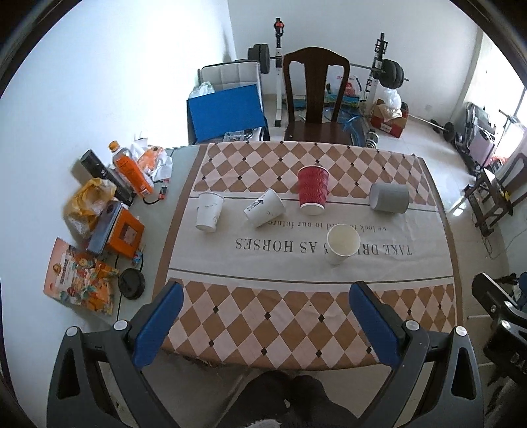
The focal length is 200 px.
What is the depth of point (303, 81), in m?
1.897
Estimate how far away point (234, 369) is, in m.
0.639
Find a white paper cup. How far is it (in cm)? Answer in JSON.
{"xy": [267, 207], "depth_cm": 49.1}
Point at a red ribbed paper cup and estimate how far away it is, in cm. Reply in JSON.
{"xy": [313, 177], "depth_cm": 50.3}
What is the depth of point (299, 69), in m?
1.758
